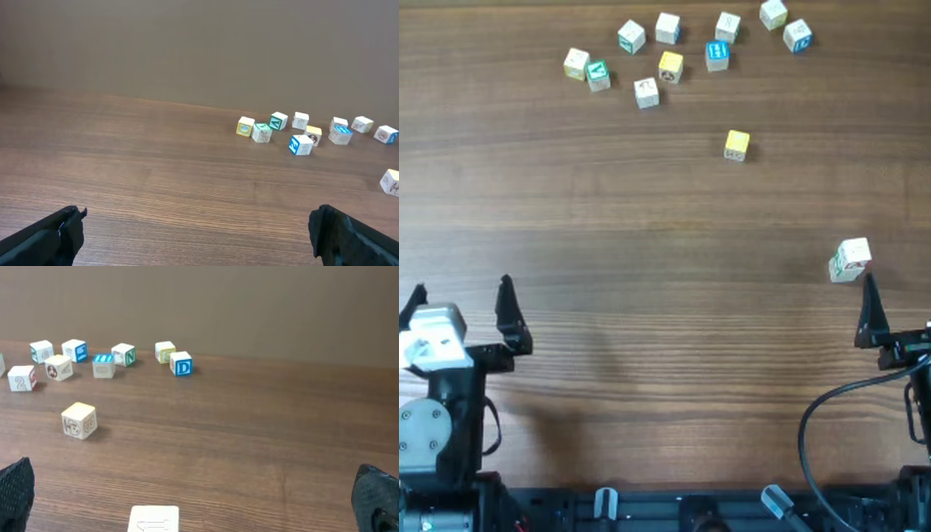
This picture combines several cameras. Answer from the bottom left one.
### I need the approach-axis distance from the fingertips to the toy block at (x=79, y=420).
Close to 251 millimeters.

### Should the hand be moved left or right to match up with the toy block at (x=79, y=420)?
I'm going with left.

